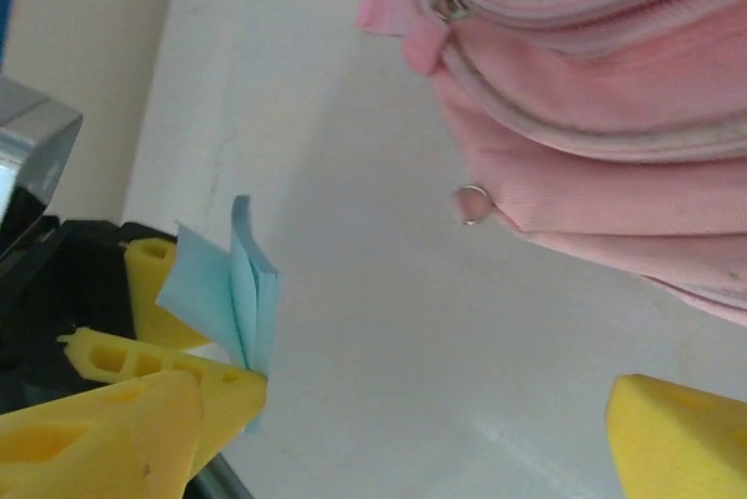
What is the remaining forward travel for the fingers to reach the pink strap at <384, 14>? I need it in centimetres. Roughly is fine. about 28 centimeters
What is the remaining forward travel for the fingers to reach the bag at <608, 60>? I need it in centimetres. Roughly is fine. about 6 centimeters
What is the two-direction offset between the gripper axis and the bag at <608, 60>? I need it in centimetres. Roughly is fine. right 5 centimeters / up 5 centimeters
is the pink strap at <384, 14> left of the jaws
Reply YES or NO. YES
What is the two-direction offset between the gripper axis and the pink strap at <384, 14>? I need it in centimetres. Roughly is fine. left 1 centimeter / up 5 centimeters
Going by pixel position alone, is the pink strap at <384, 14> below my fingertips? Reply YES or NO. NO
